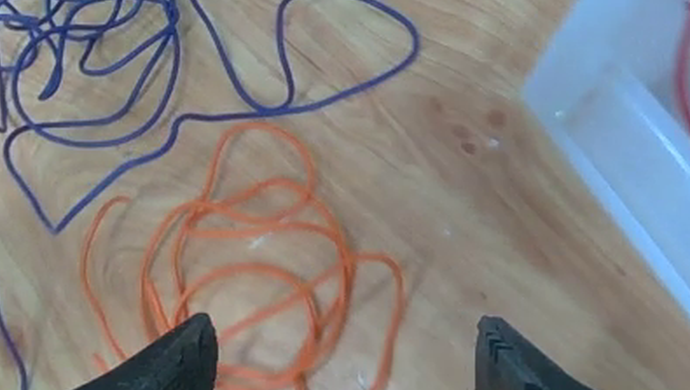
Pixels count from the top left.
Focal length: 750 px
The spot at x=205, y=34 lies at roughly 258 mm from the camera.
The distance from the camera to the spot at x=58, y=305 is 255 mm.
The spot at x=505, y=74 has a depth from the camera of 218 mm.
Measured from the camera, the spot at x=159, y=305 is 241 mm away.
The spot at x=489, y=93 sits 219 mm from the camera.
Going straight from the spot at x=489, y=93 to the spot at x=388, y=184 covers 40 mm.
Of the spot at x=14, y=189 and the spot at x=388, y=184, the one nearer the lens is the spot at x=388, y=184.
